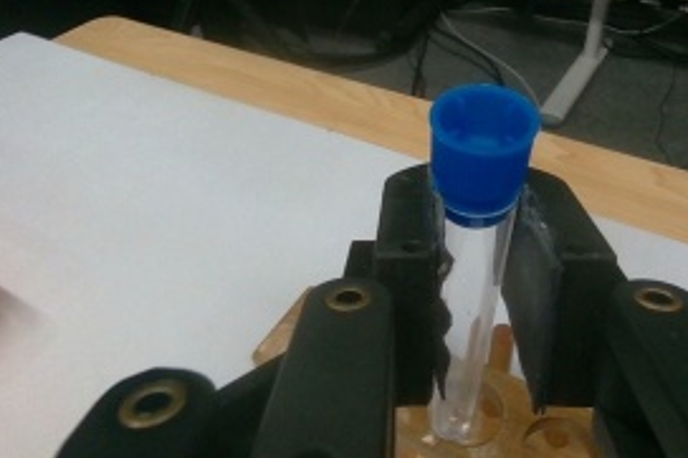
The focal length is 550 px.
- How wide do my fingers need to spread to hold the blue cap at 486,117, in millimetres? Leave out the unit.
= 13
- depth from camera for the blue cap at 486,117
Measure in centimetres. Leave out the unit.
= 8.0
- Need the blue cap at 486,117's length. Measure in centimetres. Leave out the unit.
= 2.0
